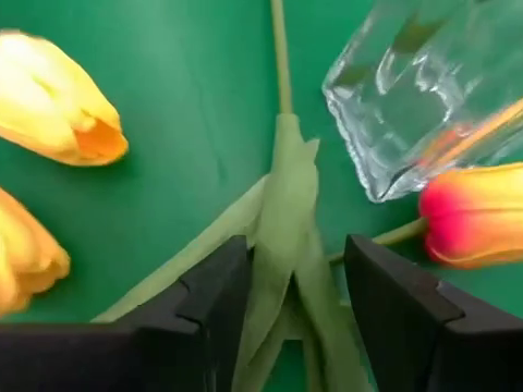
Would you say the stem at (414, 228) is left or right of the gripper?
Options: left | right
right
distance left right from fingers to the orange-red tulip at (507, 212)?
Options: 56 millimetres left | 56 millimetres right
56 millimetres right
